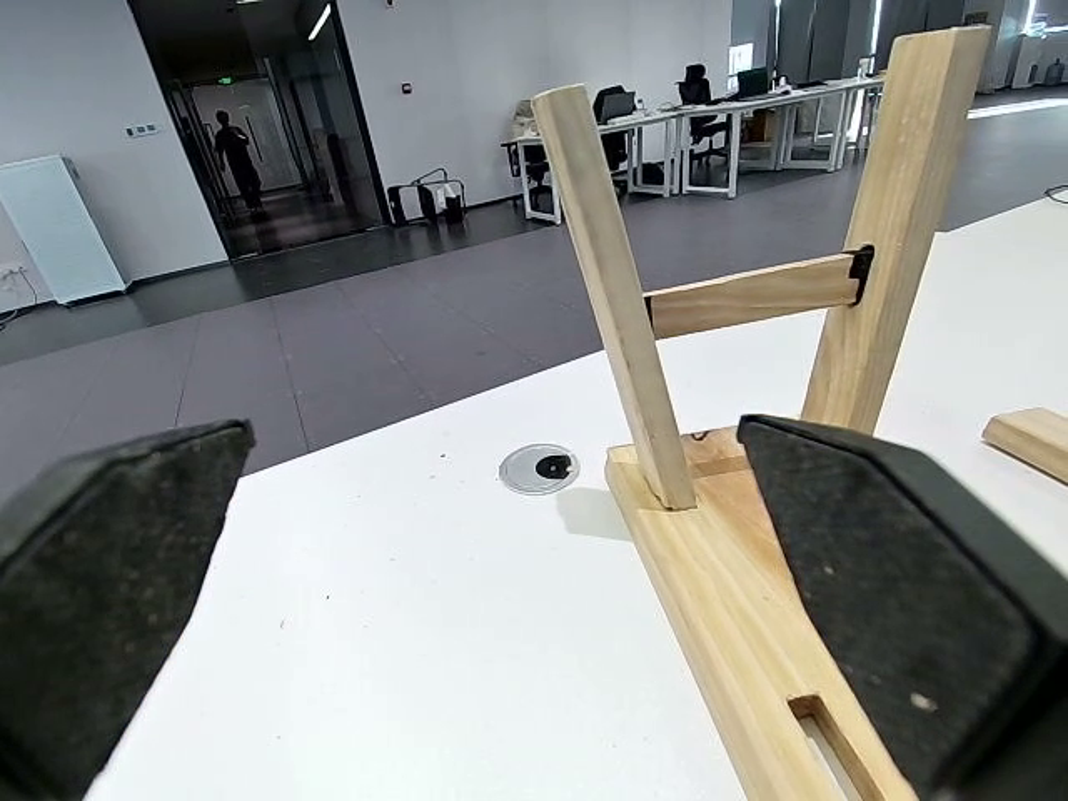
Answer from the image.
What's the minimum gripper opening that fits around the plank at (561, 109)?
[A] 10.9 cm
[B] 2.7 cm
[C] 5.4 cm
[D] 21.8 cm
B
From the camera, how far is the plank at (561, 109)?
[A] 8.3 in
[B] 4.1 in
A
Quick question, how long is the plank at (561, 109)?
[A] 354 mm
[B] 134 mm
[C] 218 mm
C
